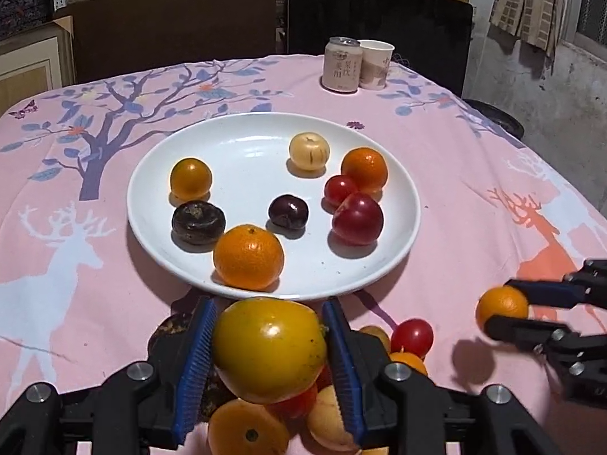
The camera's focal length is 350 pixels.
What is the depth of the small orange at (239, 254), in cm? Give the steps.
Real size: about 4.6 cm
Edge pixels: (214, 248), (283, 265)
Apparent size = sqrt((283 - 214)^2 + (265 - 248)^2) = 71 px
Depth = focal length * real size / apparent size = 350 * 4.6 / 71 = 22.7 cm
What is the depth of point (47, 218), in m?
0.29
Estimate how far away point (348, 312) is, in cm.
23.9
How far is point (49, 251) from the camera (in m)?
0.26
